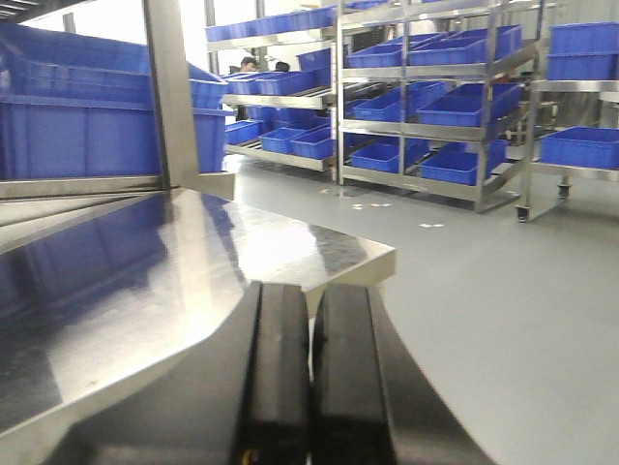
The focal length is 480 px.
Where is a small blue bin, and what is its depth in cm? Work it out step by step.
Position in the image: (585, 38)
Endpoints: (583, 23), (584, 53)
Span in the image = sqrt((584 - 583)^2 + (53 - 23)^2) = 30 px
Actual span ≈ 16.2 cm
Distance from the camera = focal length * actual span / span in the image = 480 * 16.2 / 30 = 259.2 cm
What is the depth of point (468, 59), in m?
3.154
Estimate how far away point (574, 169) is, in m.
2.798
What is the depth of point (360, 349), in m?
0.091
